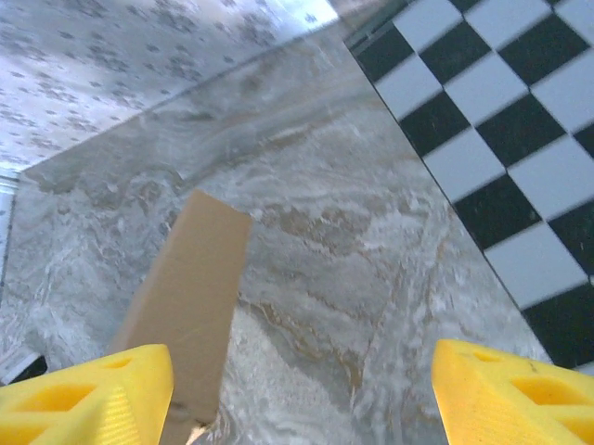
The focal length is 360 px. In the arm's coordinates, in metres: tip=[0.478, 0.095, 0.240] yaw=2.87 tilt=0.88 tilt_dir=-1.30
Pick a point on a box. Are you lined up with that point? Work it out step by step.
Box: at (190, 297)
Spot straight below the gripper: (454, 334)
Gap right in the image ≈ -0.112 m
Gap up in the image ≈ 0.025 m
Image right, in the arm's axes = (cos(yaw), sin(yaw)) = (cos(2.87), sin(2.87)) = (-0.963, 0.268)
Image up, in the arm's axes = (-sin(yaw), cos(yaw)) = (-0.268, -0.963)
Move = gap right × image right + gap up × image up = -0.112 × (-0.963, 0.268) + 0.025 × (-0.268, -0.963) = (0.101, -0.054) m
New position = tip + move = (0.478, 0.095) + (0.101, -0.054) = (0.579, 0.041) m
Distance to move = √(0.101² + (-0.054)²) = 0.115 m
Lined up (within 0.02 m)? 0.115 ≥ 0.02, so no
